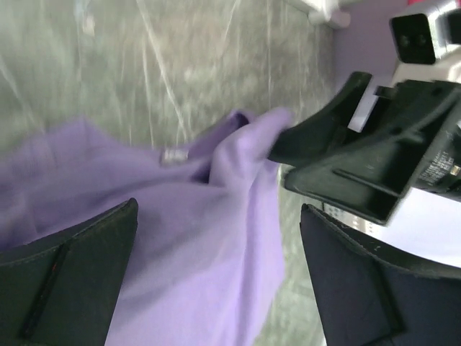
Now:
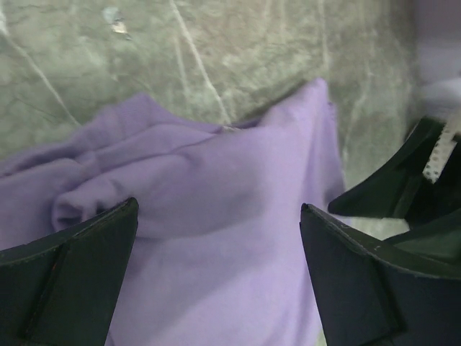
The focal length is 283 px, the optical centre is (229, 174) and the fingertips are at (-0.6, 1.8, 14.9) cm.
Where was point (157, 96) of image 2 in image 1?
[120, 102]
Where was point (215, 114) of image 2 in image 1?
[173, 126]
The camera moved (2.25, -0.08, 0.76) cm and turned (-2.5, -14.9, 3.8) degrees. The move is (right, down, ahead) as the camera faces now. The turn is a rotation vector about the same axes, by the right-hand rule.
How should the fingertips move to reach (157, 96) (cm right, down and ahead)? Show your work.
Match in image 1: (120, 102)
Lens distortion: small
With the camera's turn undone = (120, 102) rotated by (2.5, 14.9, -3.8) degrees = (193, 98)
Disparity in x = 193 - 157 = 36 px
Pixels from centre = 193 - 229 = -36 px
Depth = (focal length * move right - pixels from centre * move ahead) / disparity = (283 * 2.25 - (-36) * 0.76) / 36 = (636.75 - (-27.36)) / 36 = 664.11 / 36 = 18.4 cm
Right of the camera = (x - centre x) * depth / focal length = (157 - 229) * 18.4 / 283 = -4.7 cm
Down from the camera = (y - centre y) * depth / focal length = (96 - 174) * 18.4 / 283 = -5.1 cm
From the fingertips = (right, down, depth) - fingertips = (-4.7, -5.1, 18.4) - (-0.6, 1.8, 14.9) = (-4.1, -6.9, 3.5) cm
Would closing now pinch that exact spot? no
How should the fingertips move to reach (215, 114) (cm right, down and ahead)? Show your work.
Match in image 1: (173, 126)
Lens distortion: small
With the camera's turn undone = (173, 126) rotated by (2.5, 14.9, -3.8) degrees = (244, 116)
Disparity in x = 244 - 215 = 29 px
Pixels from centre = 244 - 229 = 15 px
Depth = (focal length * move right - pixels from centre * move ahead) / disparity = (283 * 2.25 - 15 * 0.76) / 29 = (636.75 - 11.4) / 29 = 625.35 / 29 = 21.6 cm
Right of the camera = (x - centre x) * depth / focal length = (215 - 229) * 21.6 / 283 = -1.1 cm
Down from the camera = (y - centre y) * depth / focal length = (114 - 174) * 21.6 / 283 = -4.6 cm
From the fingertips = (right, down, depth) - fingertips = (-1.1, -4.6, 21.6) - (-0.6, 1.8, 14.9) = (-0.5, -6.4, 6.7) cm
Would closing now pinch that exact spot? no
